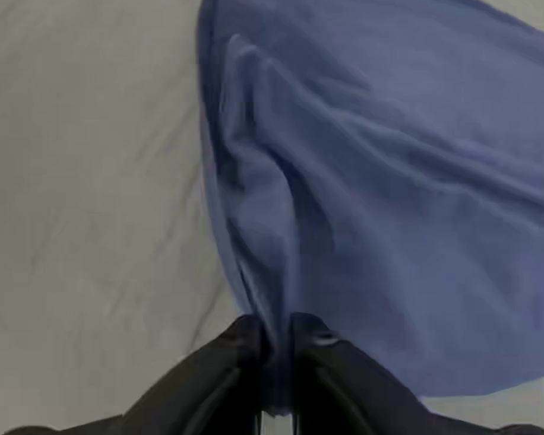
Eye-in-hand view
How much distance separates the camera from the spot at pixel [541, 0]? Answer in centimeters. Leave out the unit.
32.3
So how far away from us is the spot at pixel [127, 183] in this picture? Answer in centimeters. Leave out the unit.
15.1
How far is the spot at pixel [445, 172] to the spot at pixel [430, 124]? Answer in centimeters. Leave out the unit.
3.2
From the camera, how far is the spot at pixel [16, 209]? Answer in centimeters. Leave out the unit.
13.7
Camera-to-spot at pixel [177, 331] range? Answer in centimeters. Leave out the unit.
13.8
